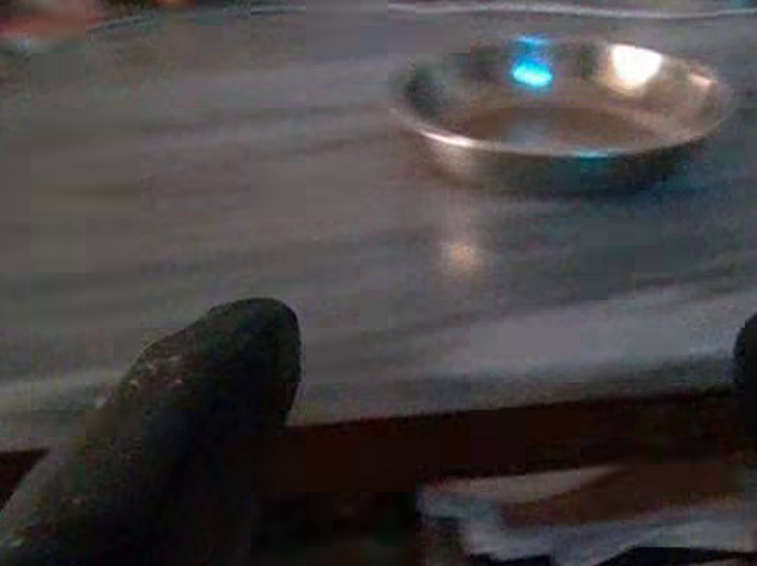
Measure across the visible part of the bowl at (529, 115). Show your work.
Actual size: about 12.8 cm
Edges: (399, 115), (725, 115)
Size in pixels = 725 - 399 = 326 px
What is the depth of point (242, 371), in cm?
8.1
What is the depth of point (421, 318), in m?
0.202
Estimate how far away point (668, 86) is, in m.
0.304
